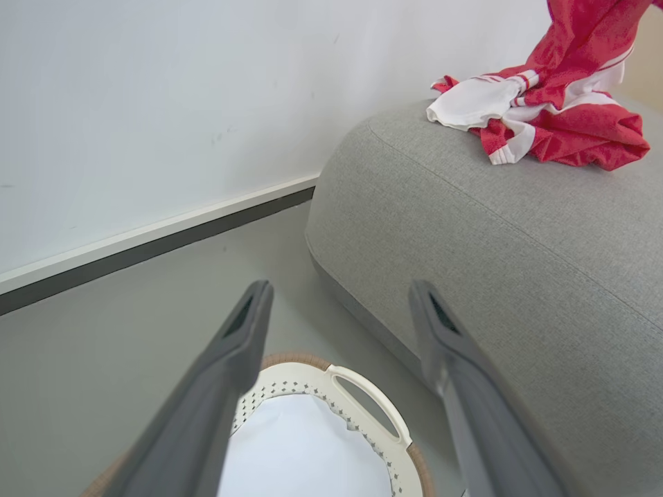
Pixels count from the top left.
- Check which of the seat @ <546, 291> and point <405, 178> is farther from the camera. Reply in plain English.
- Point <405, 178> is deeper.
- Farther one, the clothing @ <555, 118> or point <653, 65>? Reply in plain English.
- Farther: point <653, 65>
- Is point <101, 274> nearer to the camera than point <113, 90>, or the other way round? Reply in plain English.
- Point <113, 90>.
